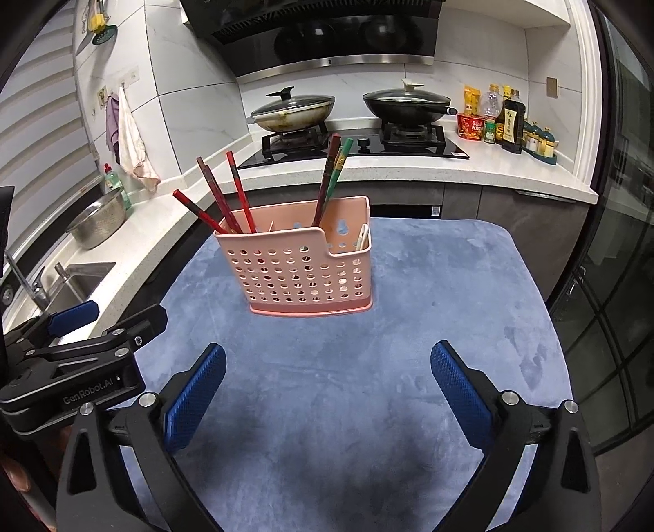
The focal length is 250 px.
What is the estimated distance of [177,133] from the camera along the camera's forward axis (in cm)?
64.4

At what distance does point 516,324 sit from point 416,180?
468 millimetres

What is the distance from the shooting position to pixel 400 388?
26.6cm

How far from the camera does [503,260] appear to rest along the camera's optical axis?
387 millimetres

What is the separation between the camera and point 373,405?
0.256 meters

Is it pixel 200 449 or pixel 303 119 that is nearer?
pixel 200 449

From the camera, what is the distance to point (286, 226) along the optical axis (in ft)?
1.101

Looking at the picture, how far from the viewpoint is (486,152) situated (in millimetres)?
701

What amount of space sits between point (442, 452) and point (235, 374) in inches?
10.70

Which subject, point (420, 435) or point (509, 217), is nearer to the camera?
point (420, 435)

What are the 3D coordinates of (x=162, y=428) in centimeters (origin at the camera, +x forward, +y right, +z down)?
(5.2, -4.9, 4.5)

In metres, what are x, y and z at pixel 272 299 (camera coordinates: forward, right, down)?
(0.350, -0.079, 0.034)

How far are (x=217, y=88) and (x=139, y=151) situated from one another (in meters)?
0.455

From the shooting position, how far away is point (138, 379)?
80 millimetres

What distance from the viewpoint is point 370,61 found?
780 mm

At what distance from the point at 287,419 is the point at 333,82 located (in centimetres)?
123.5

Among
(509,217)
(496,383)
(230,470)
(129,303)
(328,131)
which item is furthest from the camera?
(328,131)

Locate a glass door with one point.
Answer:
[613, 286]
